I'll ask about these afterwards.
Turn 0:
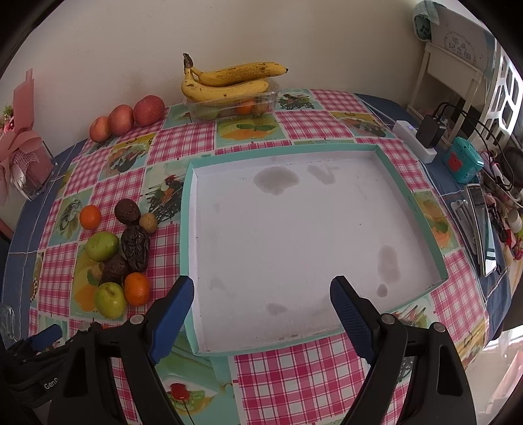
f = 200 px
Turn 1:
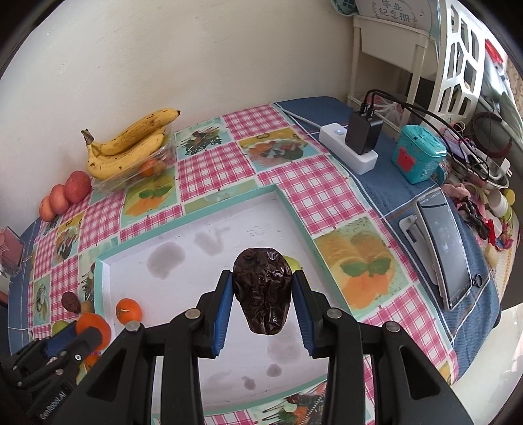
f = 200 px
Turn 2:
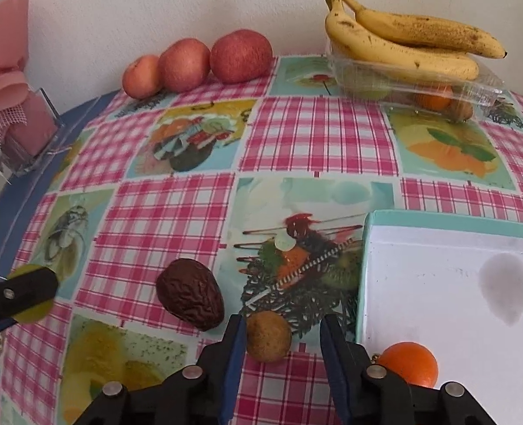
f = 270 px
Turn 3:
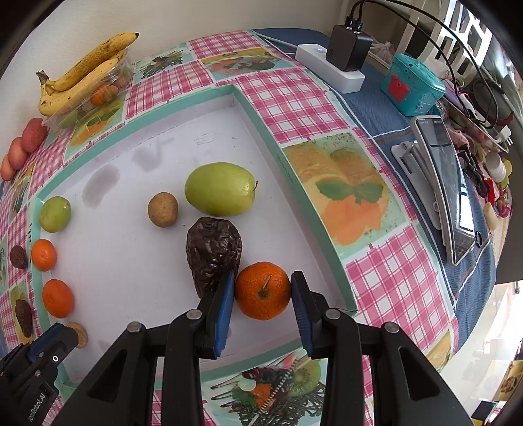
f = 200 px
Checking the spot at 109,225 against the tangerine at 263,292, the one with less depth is the tangerine at 263,292.
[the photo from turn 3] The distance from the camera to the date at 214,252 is 11.7 centimeters.
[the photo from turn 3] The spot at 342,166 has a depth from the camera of 17.4 centimeters.
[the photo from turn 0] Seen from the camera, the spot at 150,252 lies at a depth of 21.5 centimeters.
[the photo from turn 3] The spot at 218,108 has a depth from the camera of 18.4 centimeters.
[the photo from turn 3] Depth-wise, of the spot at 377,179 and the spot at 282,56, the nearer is the spot at 377,179.
